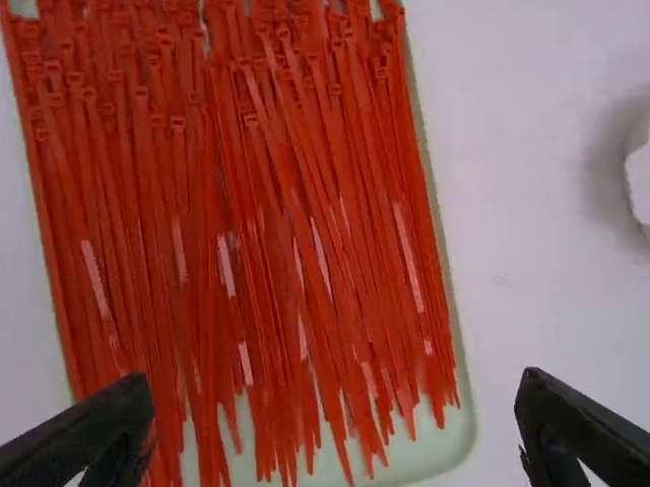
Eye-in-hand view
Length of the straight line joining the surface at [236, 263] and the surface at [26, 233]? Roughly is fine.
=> 13 centimeters
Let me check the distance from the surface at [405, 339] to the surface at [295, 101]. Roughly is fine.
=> 18 centimeters
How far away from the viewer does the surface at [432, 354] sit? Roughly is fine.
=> 29 centimeters
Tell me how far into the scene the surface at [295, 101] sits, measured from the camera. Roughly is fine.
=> 27 centimeters
